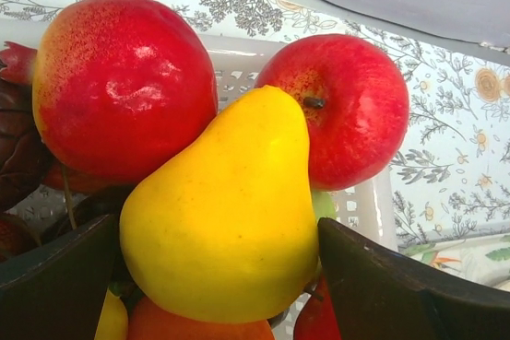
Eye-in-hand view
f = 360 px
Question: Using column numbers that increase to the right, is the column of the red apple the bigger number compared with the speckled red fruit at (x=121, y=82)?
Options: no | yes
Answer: yes

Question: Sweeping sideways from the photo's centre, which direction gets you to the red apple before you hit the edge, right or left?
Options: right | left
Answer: right

